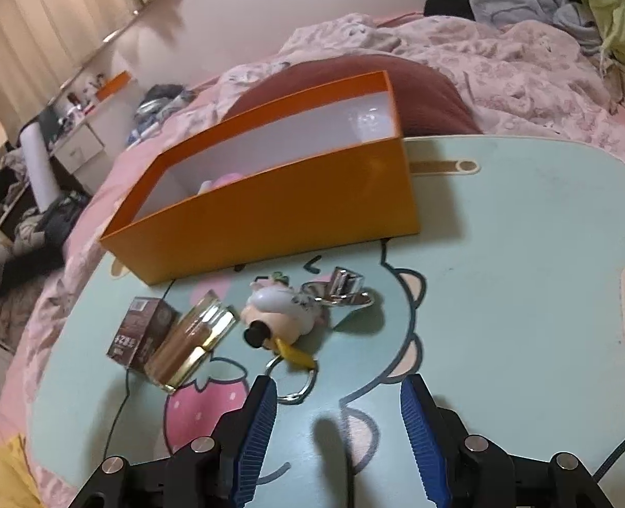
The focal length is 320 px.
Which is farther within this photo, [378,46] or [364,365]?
[378,46]

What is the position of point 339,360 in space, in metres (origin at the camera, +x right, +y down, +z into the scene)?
(0.013, 0.052, 0.149)

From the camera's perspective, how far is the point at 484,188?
19.1 cm

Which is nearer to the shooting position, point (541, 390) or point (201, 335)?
point (541, 390)

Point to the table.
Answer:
(519, 260)

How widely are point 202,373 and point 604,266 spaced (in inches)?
9.67

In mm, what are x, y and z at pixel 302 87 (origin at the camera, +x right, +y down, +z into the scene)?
(-13, -172, 296)

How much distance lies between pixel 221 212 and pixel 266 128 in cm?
12.2

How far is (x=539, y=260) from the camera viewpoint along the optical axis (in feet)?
0.462

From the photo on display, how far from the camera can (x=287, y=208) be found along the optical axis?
0.586ft

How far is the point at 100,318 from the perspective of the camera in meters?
0.269

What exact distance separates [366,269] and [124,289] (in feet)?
0.807

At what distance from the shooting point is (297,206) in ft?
0.579

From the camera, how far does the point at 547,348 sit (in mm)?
110

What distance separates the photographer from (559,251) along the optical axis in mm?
139

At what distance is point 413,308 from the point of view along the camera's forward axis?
153 millimetres

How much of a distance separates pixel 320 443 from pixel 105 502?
10.0 centimetres

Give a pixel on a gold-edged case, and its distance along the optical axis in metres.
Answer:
(197, 345), 0.181 metres

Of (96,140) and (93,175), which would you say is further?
(93,175)

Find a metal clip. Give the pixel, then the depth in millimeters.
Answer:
(346,285), 150 millimeters

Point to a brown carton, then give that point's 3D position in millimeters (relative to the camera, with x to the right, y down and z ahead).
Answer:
(140, 332), at (-121, 50, 194)
